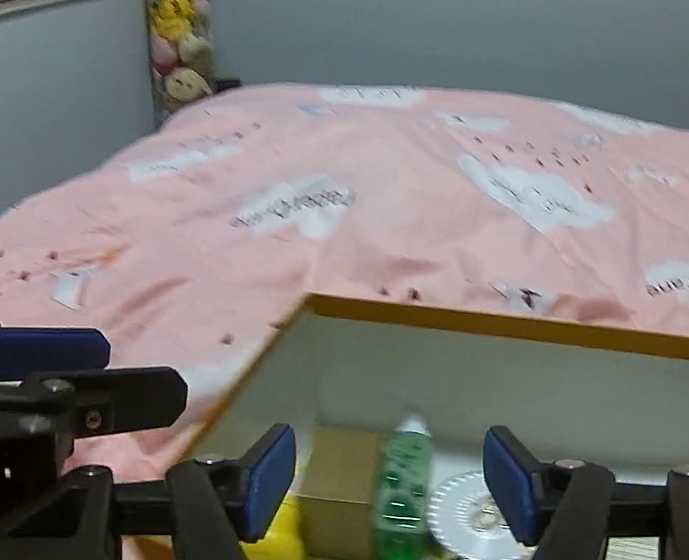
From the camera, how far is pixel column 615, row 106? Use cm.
It's roughly 185.2 cm from the lens.

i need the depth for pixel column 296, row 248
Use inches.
25.3 in or so.

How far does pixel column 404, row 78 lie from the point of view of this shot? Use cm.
About 204.5 cm from the camera.

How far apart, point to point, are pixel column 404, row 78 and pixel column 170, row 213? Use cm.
About 156.4 cm apart.

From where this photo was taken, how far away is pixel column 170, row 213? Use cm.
That's 73.0 cm.

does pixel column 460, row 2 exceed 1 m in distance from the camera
Yes.

